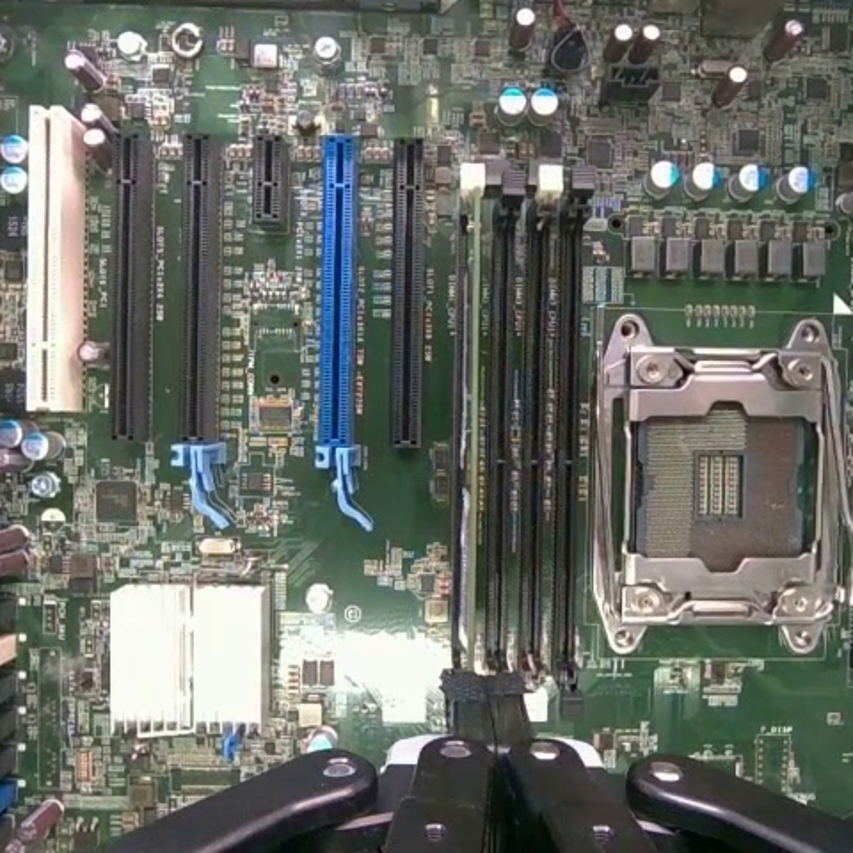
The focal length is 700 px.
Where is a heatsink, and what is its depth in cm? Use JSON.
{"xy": [189, 661], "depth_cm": 20.6}
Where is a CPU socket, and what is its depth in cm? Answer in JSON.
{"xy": [722, 502], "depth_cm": 21.6}
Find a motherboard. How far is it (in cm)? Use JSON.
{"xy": [544, 342], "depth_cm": 21.4}
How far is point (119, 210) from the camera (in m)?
0.204
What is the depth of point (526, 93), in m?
0.215
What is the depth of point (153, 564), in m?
0.213
